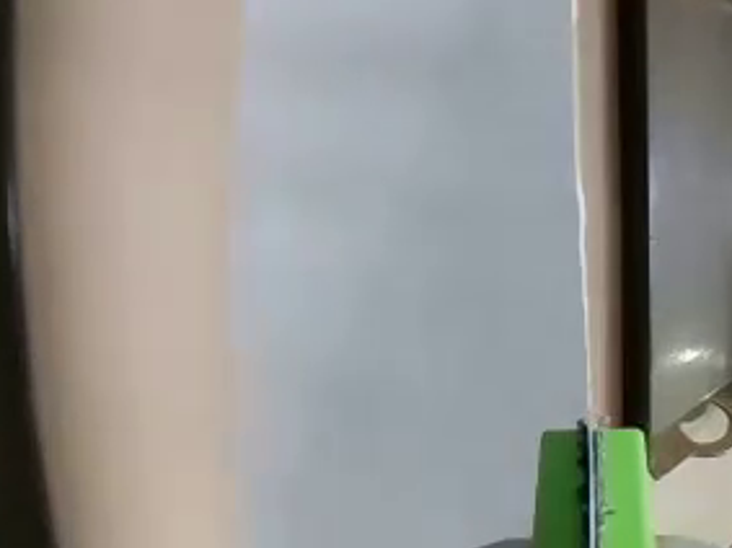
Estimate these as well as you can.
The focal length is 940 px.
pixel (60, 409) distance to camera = 310 millimeters
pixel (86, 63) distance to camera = 307 millimeters
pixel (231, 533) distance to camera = 371 millimeters
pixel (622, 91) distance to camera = 601 millimeters
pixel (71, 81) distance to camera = 303 millimeters
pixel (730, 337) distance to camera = 789 millimeters
